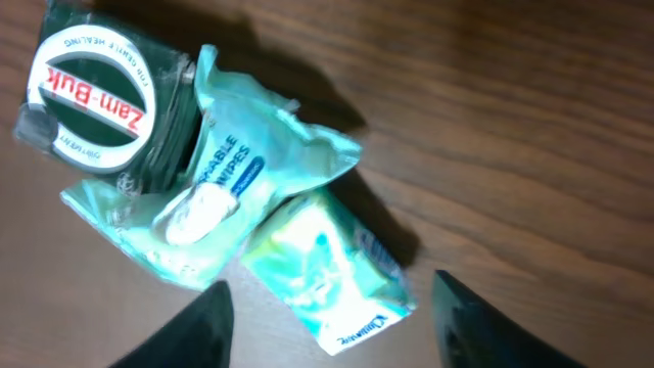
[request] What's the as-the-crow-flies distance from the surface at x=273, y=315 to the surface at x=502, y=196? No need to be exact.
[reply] Looks like 6 inches.
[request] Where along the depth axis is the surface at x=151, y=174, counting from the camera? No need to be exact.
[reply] 5 inches from the camera.
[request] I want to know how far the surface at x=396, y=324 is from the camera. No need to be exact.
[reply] About 8 inches.
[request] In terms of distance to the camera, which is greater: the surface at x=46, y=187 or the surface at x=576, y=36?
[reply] The surface at x=46, y=187, I'd say.
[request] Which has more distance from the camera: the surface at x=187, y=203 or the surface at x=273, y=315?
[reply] It's the surface at x=273, y=315.
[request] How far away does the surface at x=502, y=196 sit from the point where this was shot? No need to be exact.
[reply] Around 6 inches.
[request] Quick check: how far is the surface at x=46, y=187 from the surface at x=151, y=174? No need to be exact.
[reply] My estimate is 4 inches.
